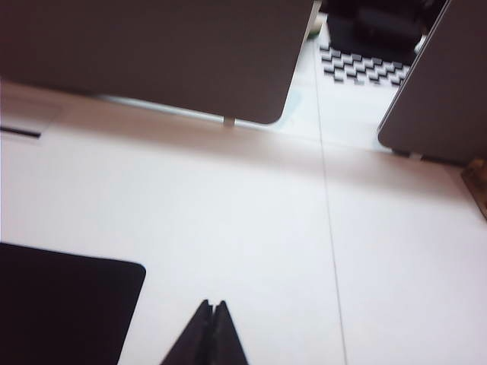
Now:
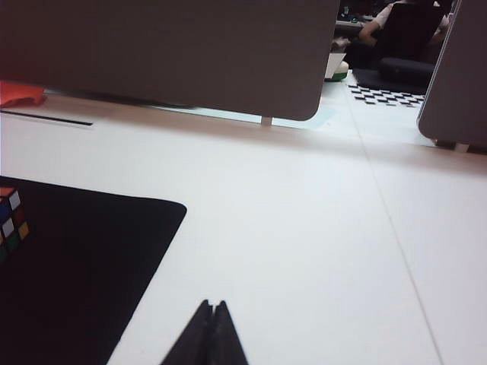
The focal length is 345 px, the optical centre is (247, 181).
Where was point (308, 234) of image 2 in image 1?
[259, 292]
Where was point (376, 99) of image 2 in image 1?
[345, 72]
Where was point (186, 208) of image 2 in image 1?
[145, 270]
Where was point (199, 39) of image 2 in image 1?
[154, 42]
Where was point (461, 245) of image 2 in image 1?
[389, 294]
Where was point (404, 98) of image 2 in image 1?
[374, 70]
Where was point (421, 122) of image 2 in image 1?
[381, 134]
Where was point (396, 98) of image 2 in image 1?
[365, 70]
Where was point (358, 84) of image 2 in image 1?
[330, 45]
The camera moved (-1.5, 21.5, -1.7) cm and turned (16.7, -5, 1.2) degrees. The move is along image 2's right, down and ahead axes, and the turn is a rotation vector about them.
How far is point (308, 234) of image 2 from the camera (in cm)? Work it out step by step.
Match in image 1: (259, 292)
Lens distortion: small
Corrected for the turn = (259, 292) rotated by (-16.7, 5, -1.2) degrees = (298, 419)
Shift in y = 419 - 234 = 185 px
Pixels from centre = 419 - 181 = 238 px
Depth = (focal length * move down - pixels from centre * move ahead) / shift = (345 * 21.5 - 238 * (-1.7)) / 185 = (7417.5 - (-404.6)) / 185 = 7822.1 / 185 = 42.3 cm
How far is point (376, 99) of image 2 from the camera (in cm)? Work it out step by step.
Match in image 1: (345, 72)
Lens distortion: small
Corrected for the turn = (345, 72) rotated by (-16.7, 5, -1.2) degrees = (372, 172)
Shift in y = 172 - 99 = 73 px
Pixels from centre = 172 - 181 = -9 px
Depth = (focal length * move down - pixels from centre * move ahead) / shift = (345 * 21.5 - (-9) * (-1.7)) / 73 = (7417.5 - 15.3) / 73 = 7402.2 / 73 = 101.4 cm
